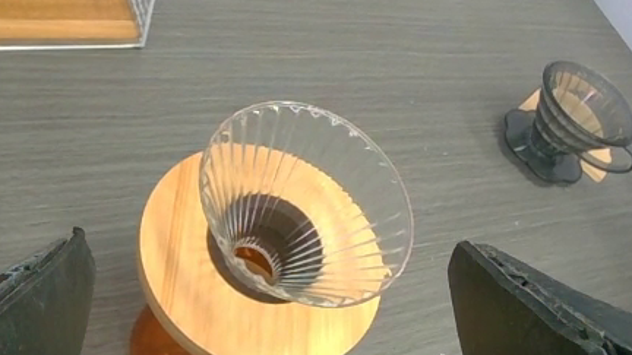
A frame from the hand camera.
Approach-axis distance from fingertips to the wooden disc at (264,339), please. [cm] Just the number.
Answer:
4.0
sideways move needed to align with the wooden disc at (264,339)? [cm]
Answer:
left 0.7
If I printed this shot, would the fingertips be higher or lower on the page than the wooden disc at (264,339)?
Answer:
higher
